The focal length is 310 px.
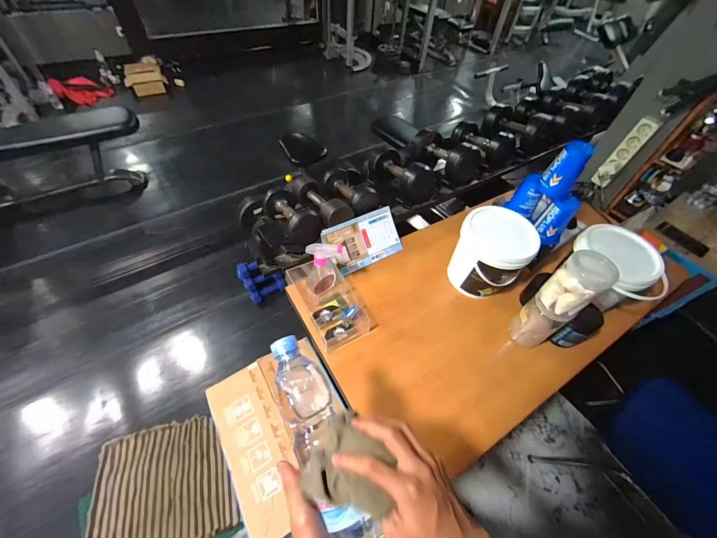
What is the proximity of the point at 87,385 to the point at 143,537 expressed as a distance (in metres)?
0.804

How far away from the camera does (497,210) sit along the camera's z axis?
838mm

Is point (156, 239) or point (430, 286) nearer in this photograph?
point (430, 286)

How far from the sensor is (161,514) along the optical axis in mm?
1206

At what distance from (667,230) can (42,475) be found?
2.886 metres

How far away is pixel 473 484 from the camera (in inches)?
52.31

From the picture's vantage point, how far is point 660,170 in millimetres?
1265

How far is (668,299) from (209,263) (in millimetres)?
2316

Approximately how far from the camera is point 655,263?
0.822 metres

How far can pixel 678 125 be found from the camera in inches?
44.79

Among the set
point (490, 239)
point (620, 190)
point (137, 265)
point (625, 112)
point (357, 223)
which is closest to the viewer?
point (490, 239)

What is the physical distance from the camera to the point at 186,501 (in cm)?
123.4

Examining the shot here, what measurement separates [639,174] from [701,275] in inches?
18.44

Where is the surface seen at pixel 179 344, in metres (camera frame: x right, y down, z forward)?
(-0.972, 0.407, 1.672)

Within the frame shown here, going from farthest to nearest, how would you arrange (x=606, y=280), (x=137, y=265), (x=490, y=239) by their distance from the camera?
(x=137, y=265) > (x=490, y=239) > (x=606, y=280)

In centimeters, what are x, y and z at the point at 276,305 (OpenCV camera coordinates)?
(-48.5, 21.4, 182.7)

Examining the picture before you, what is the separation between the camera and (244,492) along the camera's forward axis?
641mm

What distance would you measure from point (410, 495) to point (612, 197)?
62.11 inches

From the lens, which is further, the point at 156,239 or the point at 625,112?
the point at 156,239

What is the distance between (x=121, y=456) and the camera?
1319 mm

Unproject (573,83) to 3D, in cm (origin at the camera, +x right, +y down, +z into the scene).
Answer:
(134.0, -115.5, 191.9)

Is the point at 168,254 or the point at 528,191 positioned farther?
the point at 168,254

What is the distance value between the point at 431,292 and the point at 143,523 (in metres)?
1.406
